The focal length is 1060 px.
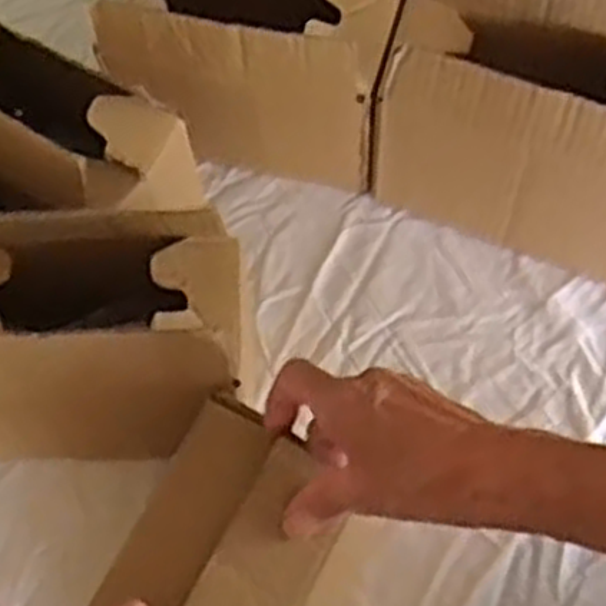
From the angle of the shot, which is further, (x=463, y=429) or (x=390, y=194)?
(x=390, y=194)

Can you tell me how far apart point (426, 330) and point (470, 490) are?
271 millimetres

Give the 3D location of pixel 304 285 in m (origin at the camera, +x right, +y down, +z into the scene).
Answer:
(0.001, -0.012, 0.725)

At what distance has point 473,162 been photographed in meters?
0.66

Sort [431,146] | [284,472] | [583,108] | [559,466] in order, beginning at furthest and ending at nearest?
[431,146], [583,108], [284,472], [559,466]

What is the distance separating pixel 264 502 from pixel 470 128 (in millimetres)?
257

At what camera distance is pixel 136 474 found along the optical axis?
2.208ft

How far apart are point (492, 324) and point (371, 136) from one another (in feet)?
0.49

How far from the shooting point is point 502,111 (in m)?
0.61

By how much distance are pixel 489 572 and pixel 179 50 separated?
0.36m

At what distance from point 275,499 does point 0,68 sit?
337 mm

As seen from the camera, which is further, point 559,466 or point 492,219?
point 492,219

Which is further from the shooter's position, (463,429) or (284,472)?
(284,472)

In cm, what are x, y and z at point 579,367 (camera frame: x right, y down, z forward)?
(17.5, 4.0, 69.5)

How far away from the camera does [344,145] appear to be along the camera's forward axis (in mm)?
697

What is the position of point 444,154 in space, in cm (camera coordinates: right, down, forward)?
(8.8, -9.2, 66.3)

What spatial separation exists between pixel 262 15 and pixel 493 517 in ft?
1.13

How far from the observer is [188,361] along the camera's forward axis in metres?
0.54

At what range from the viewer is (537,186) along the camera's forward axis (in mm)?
658

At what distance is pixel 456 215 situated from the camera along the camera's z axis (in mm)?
714

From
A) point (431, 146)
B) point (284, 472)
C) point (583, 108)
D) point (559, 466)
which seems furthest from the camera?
point (431, 146)

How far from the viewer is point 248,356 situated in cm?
70.7

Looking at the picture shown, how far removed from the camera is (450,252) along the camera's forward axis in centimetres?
73.3
